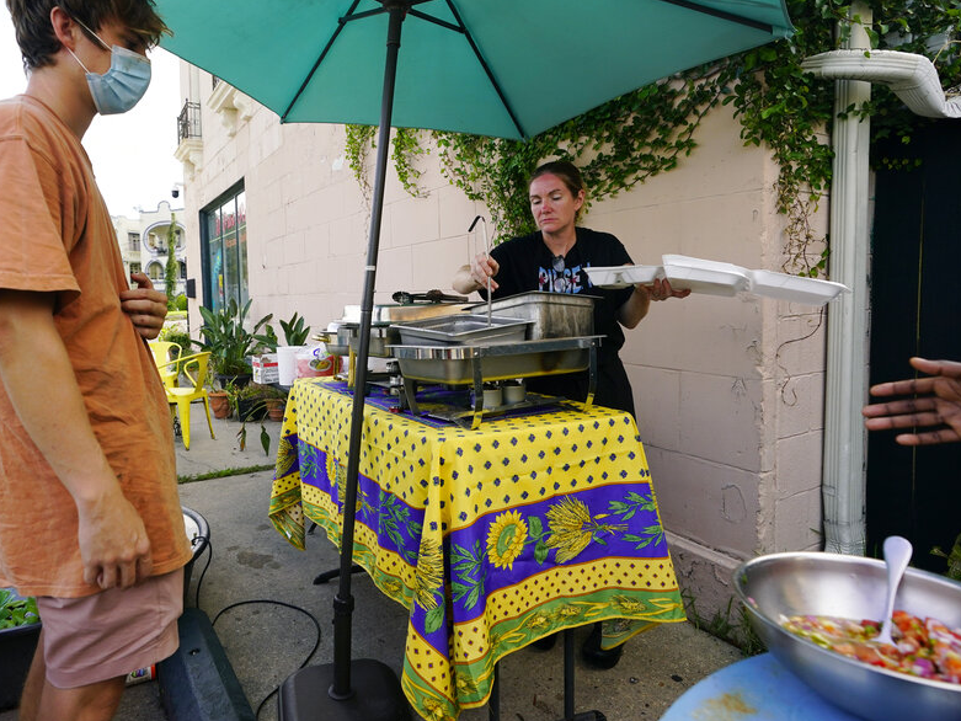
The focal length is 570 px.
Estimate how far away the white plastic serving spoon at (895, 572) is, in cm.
91.5
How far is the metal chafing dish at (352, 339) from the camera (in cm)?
206.1
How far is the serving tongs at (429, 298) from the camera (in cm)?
234.4
